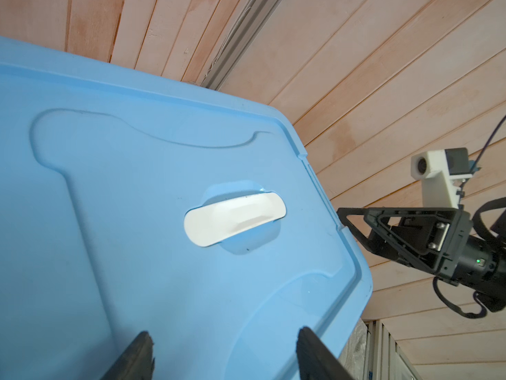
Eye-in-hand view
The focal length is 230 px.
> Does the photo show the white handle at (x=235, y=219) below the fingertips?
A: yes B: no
B
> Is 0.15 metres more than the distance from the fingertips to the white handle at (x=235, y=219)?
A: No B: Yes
B
